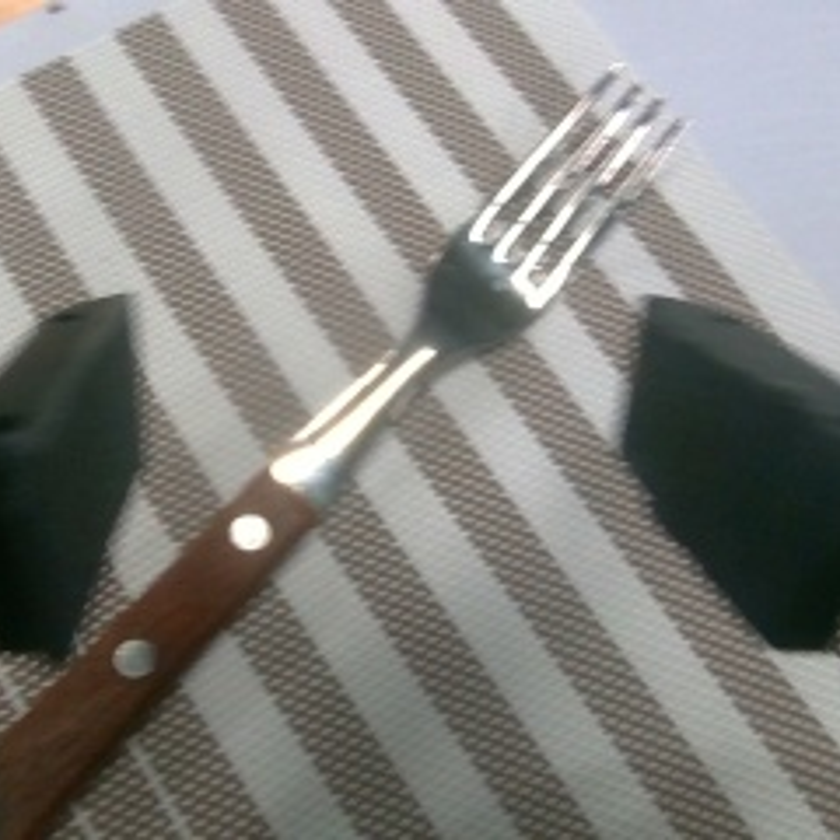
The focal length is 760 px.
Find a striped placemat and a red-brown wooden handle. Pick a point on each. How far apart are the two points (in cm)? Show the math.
Striped placemat: pixel (491, 673), depth: about 13.2 cm
Red-brown wooden handle: pixel (54, 747), depth: about 11.9 cm
Gap in the image plane: about 7.2 cm
Depth gap = 13.2 - 11.9 = 1.3 cm
Total distance = sqrt(gap in the image plane^2 + depth gap^2) = sqrt(7.2^2 + 1.3^2) = 7.3 cm
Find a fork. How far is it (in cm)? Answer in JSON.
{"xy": [509, 260], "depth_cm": 15.1}
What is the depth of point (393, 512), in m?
0.138
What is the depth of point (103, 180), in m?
0.151
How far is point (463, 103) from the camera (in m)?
0.163
